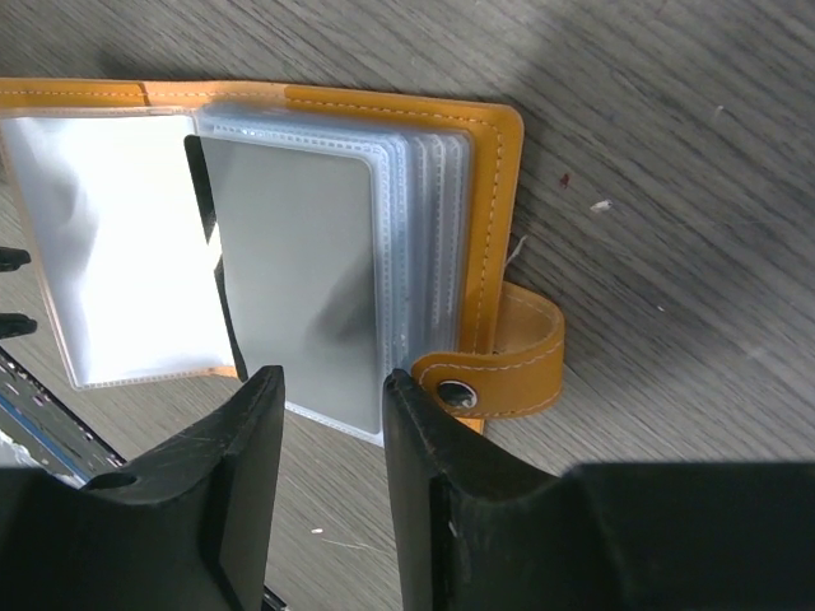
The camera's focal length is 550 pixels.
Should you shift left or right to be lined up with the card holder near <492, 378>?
Right
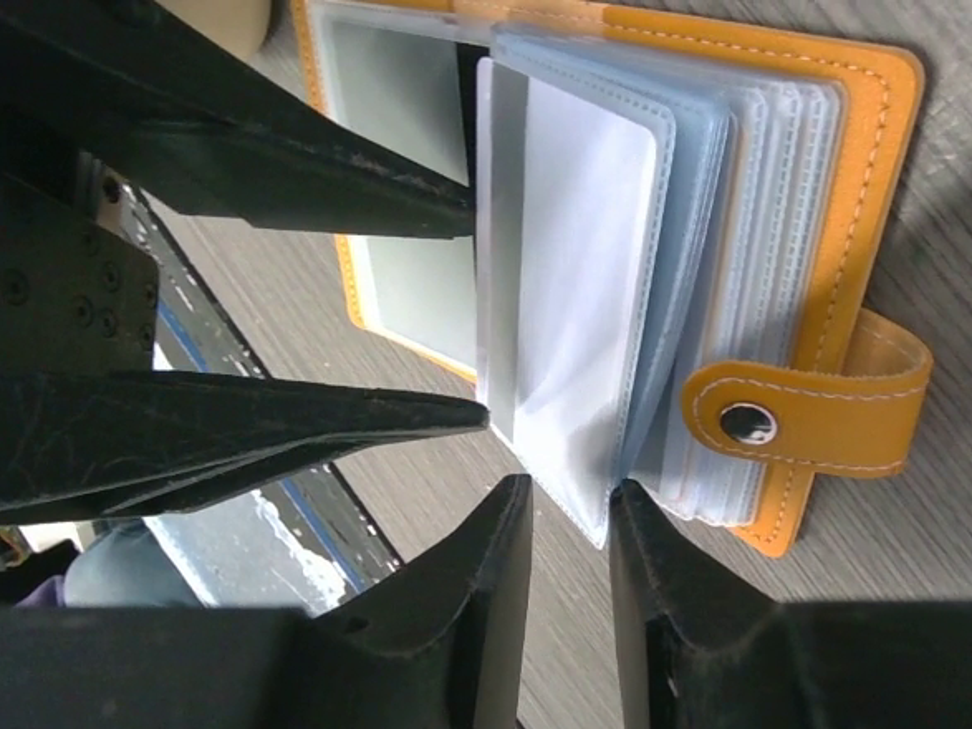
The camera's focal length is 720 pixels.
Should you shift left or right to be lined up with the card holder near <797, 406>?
Right
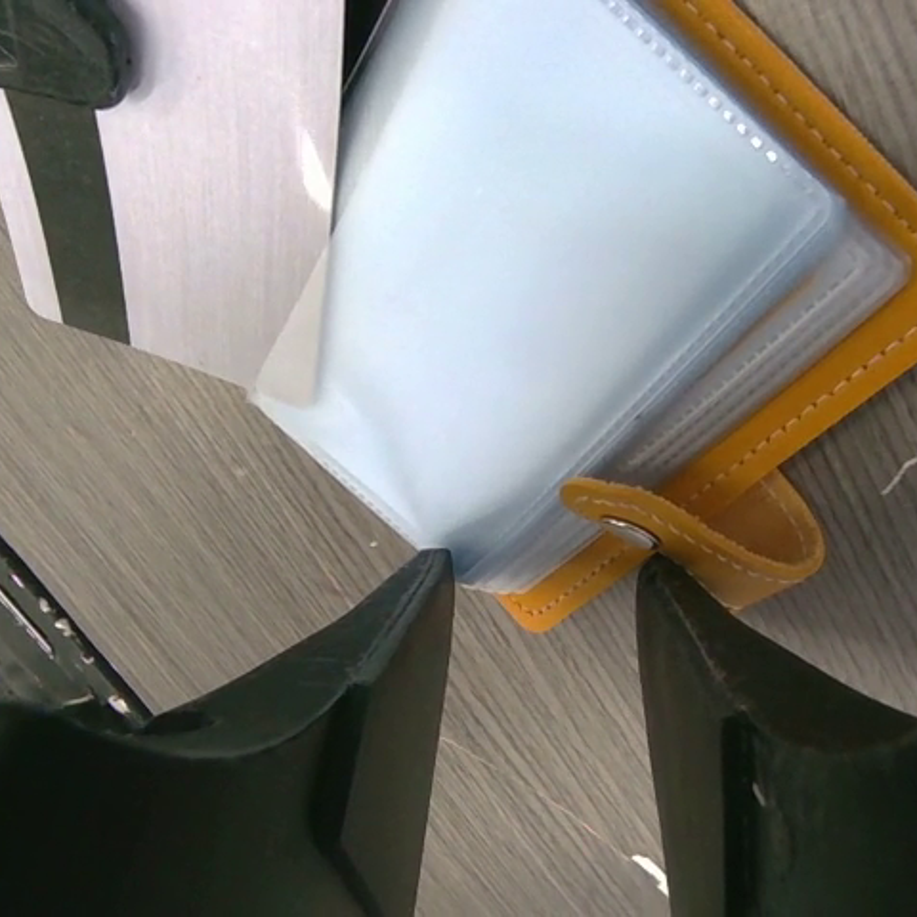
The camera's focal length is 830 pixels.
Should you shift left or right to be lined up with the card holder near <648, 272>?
Right
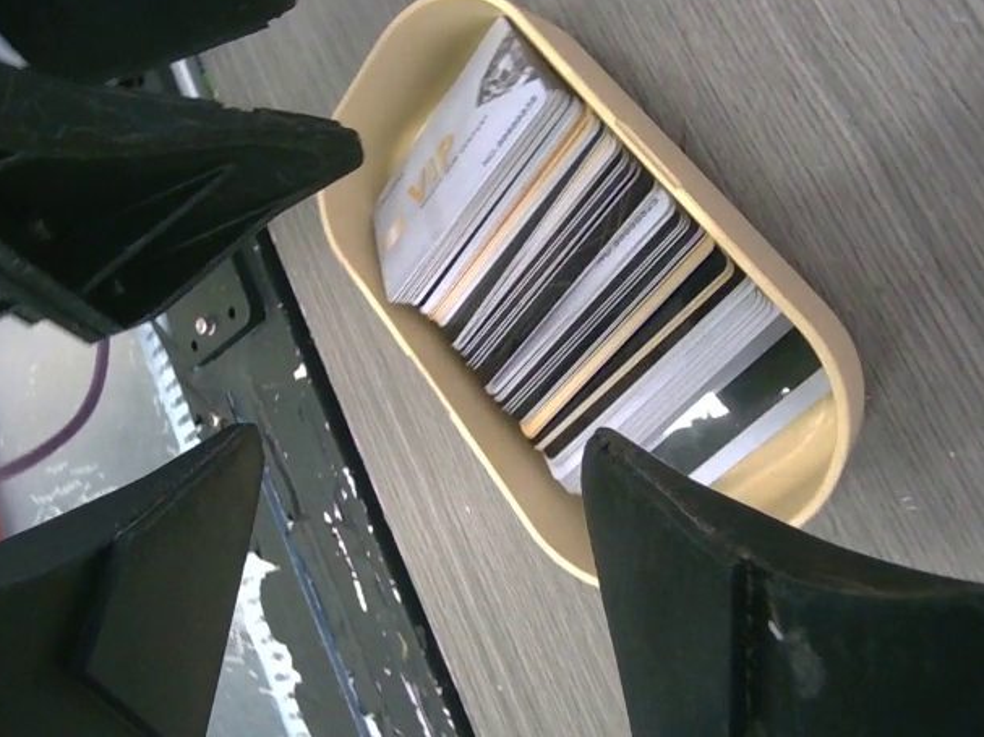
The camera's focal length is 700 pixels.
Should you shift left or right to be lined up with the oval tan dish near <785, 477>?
Right
